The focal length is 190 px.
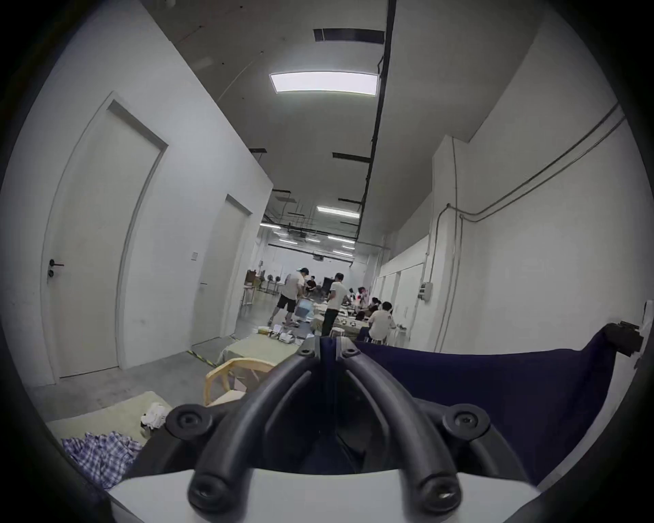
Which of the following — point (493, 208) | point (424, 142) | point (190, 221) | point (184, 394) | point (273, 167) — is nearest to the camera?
point (184, 394)

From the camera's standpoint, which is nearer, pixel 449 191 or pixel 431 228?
pixel 449 191

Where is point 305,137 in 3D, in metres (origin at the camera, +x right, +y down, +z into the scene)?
(-0.621, -3.485, 4.654)

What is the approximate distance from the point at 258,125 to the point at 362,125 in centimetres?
284.1

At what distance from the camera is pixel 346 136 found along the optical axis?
4.365 metres

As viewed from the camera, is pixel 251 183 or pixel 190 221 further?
pixel 251 183

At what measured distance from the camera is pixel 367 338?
4278mm

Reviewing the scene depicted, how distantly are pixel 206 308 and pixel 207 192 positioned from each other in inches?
66.21

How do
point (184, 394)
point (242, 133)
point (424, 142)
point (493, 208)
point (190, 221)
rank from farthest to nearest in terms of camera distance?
point (242, 133)
point (424, 142)
point (493, 208)
point (190, 221)
point (184, 394)

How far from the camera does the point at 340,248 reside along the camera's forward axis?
7.512 metres

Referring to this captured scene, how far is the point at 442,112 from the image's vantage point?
2.777 m

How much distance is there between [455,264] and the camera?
10.202 feet

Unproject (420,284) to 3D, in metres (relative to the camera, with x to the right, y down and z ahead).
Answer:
(2.122, 0.516, 4.103)

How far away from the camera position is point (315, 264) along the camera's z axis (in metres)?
7.538

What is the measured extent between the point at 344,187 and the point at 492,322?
253.63 inches

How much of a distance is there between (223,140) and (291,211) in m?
6.646

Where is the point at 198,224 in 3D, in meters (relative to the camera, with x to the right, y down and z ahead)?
(-1.572, -0.459, 1.997)

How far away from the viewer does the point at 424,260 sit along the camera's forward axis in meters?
4.130

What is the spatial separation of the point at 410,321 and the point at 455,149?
4196 millimetres

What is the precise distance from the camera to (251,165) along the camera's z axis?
2.744 metres

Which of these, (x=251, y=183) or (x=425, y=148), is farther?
(x=425, y=148)

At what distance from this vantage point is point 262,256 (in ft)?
25.175

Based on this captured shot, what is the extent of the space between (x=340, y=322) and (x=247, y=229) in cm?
330.3
